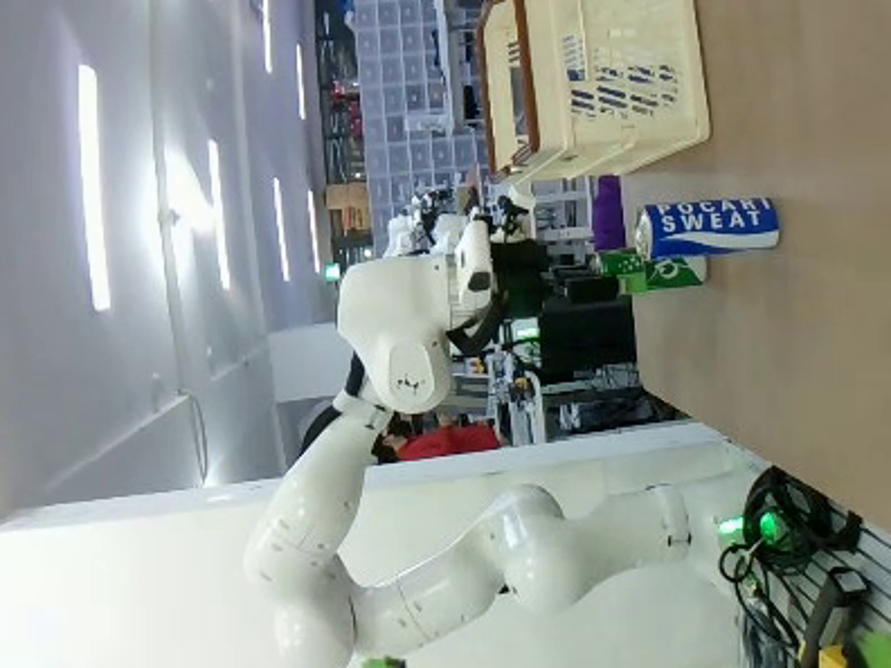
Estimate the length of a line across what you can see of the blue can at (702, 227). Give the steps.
Actual span ≈ 13.5 cm
Edge pixels: (634, 232), (776, 223)
Span in pixels = √((776 − 634)² + (232 − 223)²) = 142 px
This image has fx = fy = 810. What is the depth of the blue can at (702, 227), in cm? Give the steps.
Depth = focal length × actual span ÷ span in pixels = 810 × 13.5 ÷ 142 = 77.0 cm
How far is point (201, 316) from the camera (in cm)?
411.9
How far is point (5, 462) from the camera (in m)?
2.147
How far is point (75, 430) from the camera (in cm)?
263.7
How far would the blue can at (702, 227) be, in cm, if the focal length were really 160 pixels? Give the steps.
Depth = focal length × actual span ÷ span in pixels = 160 × 13.5 ÷ 142 = 15.2 cm
